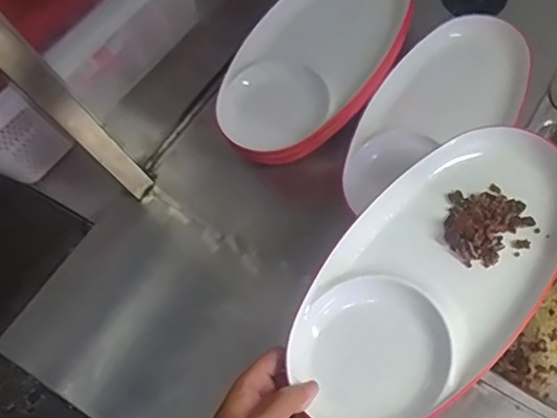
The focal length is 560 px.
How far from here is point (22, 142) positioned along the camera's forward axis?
744 millimetres

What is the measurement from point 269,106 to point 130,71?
0.691ft

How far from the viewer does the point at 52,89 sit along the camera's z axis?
852 millimetres

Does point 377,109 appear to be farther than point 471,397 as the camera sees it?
Yes

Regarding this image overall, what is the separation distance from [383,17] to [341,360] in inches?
19.48

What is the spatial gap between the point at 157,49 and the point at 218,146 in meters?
0.174

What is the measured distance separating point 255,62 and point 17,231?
108.9cm

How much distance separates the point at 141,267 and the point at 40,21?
0.325m

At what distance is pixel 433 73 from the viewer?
2.458 feet

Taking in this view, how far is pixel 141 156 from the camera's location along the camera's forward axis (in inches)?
30.79

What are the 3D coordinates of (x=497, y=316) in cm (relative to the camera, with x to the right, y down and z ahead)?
(19.7, 9.7, 47.8)

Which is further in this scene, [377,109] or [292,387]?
[377,109]

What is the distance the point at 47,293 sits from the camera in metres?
0.765

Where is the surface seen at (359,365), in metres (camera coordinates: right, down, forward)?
(0.071, 0.137, 0.481)

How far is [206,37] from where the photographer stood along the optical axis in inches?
34.13

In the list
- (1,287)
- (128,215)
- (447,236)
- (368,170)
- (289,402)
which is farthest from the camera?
(1,287)

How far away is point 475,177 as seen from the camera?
545mm

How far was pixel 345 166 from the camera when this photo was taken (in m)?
0.688

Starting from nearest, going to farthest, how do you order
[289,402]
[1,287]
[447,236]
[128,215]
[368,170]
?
[289,402]
[447,236]
[368,170]
[128,215]
[1,287]

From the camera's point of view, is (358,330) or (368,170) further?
(368,170)

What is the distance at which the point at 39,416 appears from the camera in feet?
4.981

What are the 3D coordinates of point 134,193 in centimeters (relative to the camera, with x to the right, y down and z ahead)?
(-17.2, -1.7, 76.1)

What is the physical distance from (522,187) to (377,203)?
15.0cm
